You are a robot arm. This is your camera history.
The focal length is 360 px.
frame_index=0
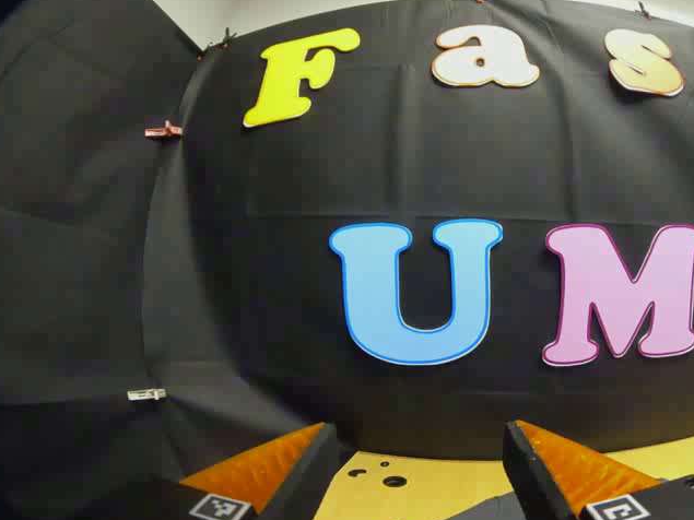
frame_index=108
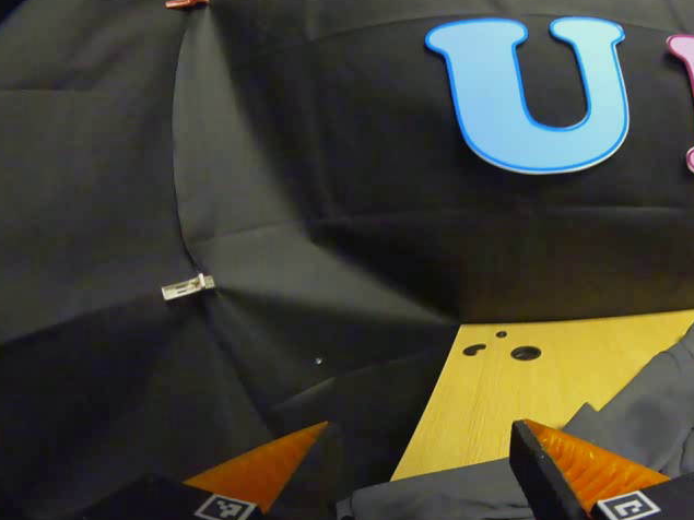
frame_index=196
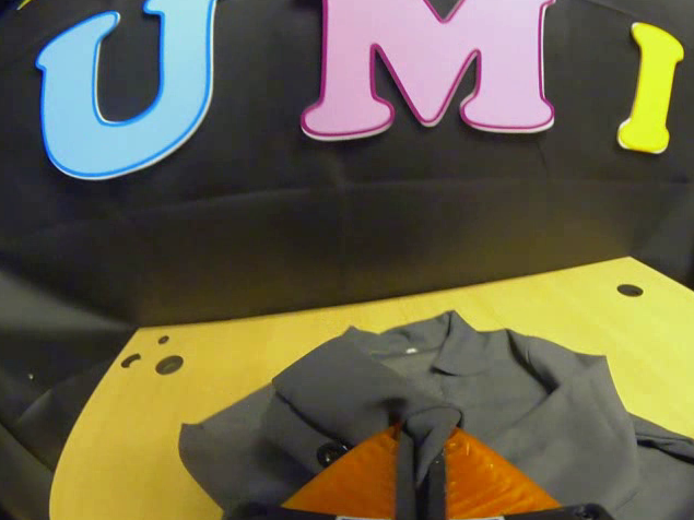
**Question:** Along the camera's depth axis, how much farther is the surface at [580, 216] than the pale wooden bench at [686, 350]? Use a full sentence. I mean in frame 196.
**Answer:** The distance from the camera to the surface at [580, 216] exceeds that to the pale wooden bench at [686, 350] by 20.2 centimeters.

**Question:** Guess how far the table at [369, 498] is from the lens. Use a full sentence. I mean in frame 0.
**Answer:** The camera's distance to the table at [369, 498] comes out to 56.9 centimeters.

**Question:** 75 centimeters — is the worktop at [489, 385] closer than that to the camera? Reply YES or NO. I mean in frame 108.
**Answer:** YES

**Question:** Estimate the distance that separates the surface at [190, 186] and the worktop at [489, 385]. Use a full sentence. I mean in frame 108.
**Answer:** As the crow flies, the surface at [190, 186] to the worktop at [489, 385] is 65.1 centimeters.

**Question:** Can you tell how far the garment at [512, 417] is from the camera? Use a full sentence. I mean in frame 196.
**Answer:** The distance between the lens and the garment at [512, 417] is 31.9 centimeters.

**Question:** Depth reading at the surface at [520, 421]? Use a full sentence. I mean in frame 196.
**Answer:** The camera's distance to the surface at [520, 421] comes out to 30.6 centimeters.

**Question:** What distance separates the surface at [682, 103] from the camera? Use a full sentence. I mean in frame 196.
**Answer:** The camera's distance to the surface at [682, 103] comes out to 35.8 centimeters.

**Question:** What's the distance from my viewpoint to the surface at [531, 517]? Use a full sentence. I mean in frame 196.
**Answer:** The camera's distance to the surface at [531, 517] comes out to 5.3 centimeters.

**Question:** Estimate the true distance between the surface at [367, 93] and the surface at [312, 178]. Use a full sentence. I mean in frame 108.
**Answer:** The distance separating the surface at [367, 93] and the surface at [312, 178] is roughly 19.8 centimeters.

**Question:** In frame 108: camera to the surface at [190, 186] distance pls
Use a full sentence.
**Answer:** As far as I can tell, the surface at [190, 186] is 60.9 centimeters from the camera.

